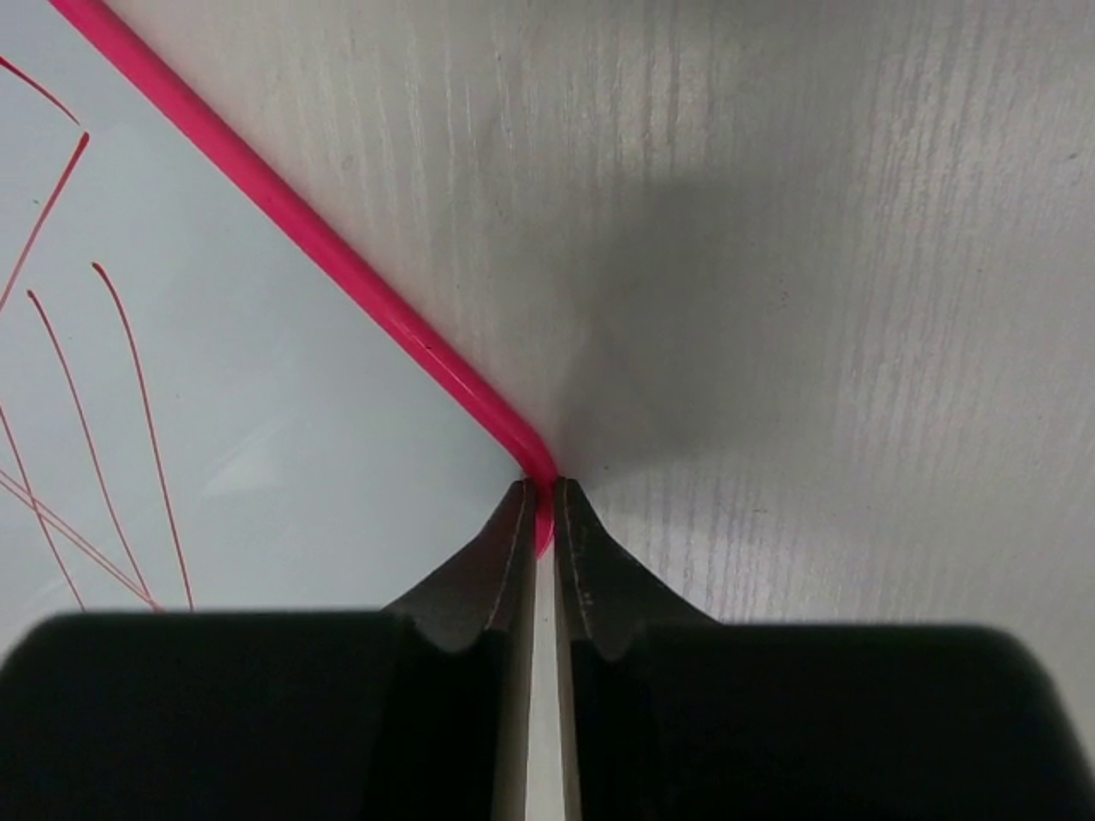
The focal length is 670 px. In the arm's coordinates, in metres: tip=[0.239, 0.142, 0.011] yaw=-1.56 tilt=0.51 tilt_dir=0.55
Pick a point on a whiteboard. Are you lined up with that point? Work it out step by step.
Whiteboard: pixel (223, 440)
Spot straight below the gripper: (547, 490)
Error right in the image ≈ -0.088 m
Error up in the image ≈ 0.001 m
Image right, in the arm's axes = (cos(yaw), sin(yaw)) = (cos(-1.56), sin(-1.56)) = (0.011, -1.000)
Image up, in the arm's axes = (-sin(yaw), cos(yaw)) = (1.000, 0.011)
Move = error right × image right + error up × image up = -0.088 × (0.011, -1.000) + 0.001 × (1.000, 0.011) = (0.000, 0.088) m
Target = tip + move = (0.239, 0.142) + (0.000, 0.088) = (0.239, 0.230) m
Distance to move = √(0.000² + 0.088²) = 0.088 m
Lined up (within 0.02 m)? 0.088 ≥ 0.02, so no
